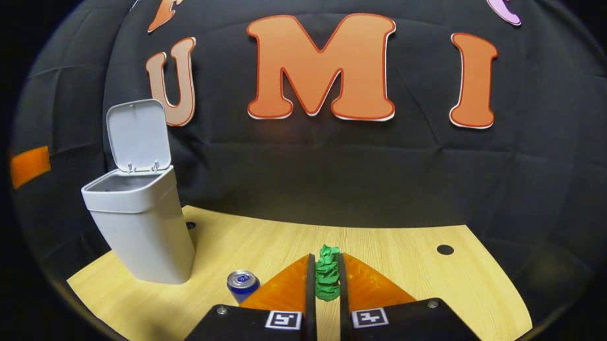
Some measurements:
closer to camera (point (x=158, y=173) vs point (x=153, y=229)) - point (x=153, y=229)
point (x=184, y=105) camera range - 545mm
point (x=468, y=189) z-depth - 482mm
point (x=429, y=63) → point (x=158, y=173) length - 736mm
